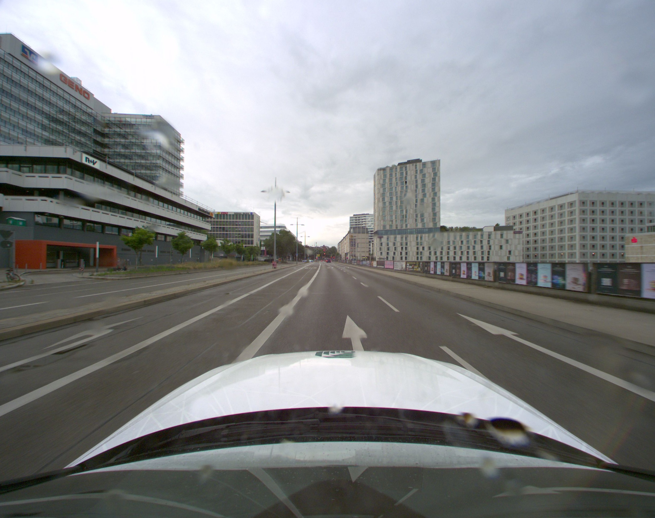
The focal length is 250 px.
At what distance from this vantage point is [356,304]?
8261 millimetres

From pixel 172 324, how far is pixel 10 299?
1224 cm

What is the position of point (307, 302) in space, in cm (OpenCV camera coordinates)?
(-90, 158, 884)

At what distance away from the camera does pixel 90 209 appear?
40.4 metres

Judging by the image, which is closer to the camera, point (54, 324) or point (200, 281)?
point (54, 324)

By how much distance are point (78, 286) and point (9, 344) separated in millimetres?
16212

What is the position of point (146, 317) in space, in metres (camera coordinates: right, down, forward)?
(-5.17, 1.64, 6.84)

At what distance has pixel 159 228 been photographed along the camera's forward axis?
58.1m

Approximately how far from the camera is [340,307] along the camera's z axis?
25.4ft

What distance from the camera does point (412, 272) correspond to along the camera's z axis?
21866mm

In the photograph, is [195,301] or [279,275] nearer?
[195,301]

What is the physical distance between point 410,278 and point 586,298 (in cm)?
963

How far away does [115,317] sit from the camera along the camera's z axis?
6825mm

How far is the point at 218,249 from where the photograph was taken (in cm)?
4844

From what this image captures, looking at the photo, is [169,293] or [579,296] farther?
[169,293]

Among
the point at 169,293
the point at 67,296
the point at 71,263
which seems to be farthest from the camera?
the point at 71,263

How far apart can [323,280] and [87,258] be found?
47.5 m

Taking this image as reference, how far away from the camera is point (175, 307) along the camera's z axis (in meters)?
8.23

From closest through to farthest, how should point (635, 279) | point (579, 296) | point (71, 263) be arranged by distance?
point (635, 279) → point (579, 296) → point (71, 263)

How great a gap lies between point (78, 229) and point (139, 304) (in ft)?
155

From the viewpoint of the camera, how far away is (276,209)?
129ft

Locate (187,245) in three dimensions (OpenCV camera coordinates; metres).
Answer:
(-22.25, -1.82, 37.61)

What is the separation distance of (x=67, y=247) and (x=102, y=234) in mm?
6768
